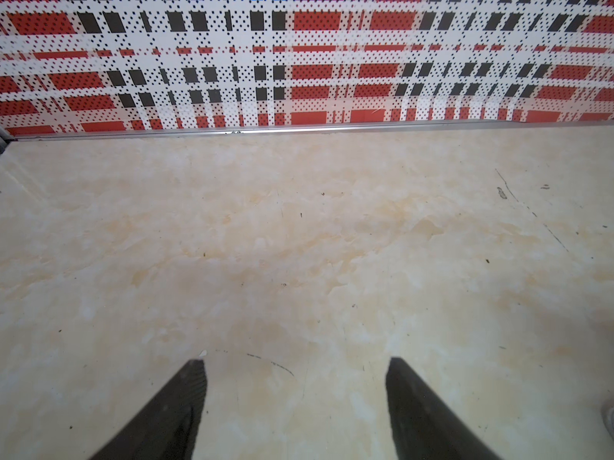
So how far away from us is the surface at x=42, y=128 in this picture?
414 mm
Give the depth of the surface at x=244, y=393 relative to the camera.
227 mm
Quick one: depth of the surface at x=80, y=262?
281 mm
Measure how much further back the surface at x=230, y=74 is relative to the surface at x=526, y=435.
181 mm
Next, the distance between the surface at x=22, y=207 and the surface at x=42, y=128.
185 mm
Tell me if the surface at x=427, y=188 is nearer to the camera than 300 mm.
no
